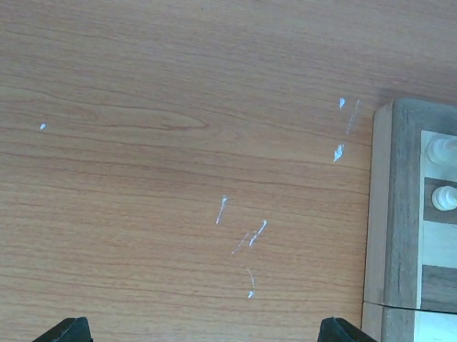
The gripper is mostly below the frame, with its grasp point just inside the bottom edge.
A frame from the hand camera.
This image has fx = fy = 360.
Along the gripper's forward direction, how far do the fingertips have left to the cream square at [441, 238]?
13.7 centimetres forward.

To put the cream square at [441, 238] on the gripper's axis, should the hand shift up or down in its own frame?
Down.

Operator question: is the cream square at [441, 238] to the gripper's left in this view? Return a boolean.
false

